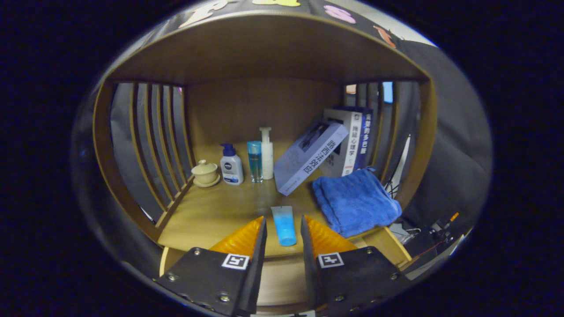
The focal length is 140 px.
<question>camera to the spot at column 253, row 155 longer than camera to the spot at column 273, row 245?</question>
<answer>yes</answer>
<question>I want to know how far the spot at column 292, row 57 is from the camera.</question>
<answer>Approximately 8.1 inches.</answer>
<question>So how far away from us is the spot at column 295, row 58 in this picture?</question>
<answer>Approximately 8.4 inches.</answer>
<question>Distance of the spot at column 295, row 58 relative to the spot at column 248, row 173?</question>
<answer>16.8 inches</answer>
